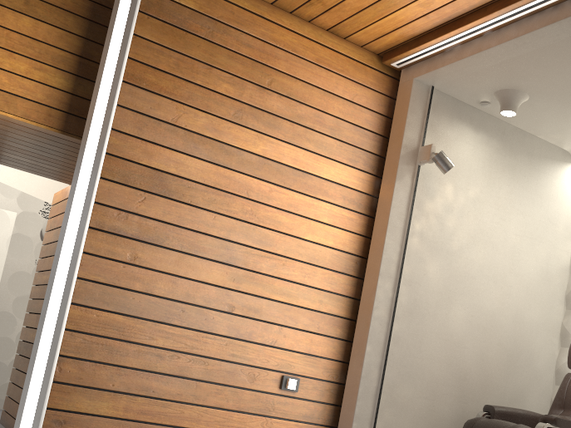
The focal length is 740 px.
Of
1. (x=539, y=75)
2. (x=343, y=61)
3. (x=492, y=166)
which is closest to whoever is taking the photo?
(x=539, y=75)

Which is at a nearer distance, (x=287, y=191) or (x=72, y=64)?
(x=287, y=191)

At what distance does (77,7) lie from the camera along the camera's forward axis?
5104 millimetres

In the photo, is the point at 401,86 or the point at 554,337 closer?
the point at 401,86

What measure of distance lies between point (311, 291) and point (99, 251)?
1310mm

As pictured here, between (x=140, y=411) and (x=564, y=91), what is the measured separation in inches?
122

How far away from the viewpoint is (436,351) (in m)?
4.64

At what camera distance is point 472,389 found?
4766mm

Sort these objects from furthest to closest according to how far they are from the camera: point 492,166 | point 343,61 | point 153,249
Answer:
point 492,166
point 343,61
point 153,249

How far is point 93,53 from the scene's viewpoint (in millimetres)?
5123

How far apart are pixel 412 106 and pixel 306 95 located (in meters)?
0.70

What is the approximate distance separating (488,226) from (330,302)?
1.27m

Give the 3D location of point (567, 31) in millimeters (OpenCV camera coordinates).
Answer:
(1442, -926, 3872)

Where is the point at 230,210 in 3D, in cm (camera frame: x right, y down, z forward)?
(-31, -2, 421)

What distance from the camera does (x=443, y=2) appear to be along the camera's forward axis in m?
4.11

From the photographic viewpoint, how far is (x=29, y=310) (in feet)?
22.7

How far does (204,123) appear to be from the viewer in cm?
418

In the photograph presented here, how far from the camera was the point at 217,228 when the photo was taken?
4.16m

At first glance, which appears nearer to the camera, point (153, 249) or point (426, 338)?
point (153, 249)

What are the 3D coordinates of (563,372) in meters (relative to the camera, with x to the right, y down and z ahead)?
(1.95, 1.11, 5.11)

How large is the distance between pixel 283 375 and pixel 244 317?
1.37 feet

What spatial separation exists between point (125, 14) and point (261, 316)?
6.15ft

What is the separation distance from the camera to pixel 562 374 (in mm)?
5113
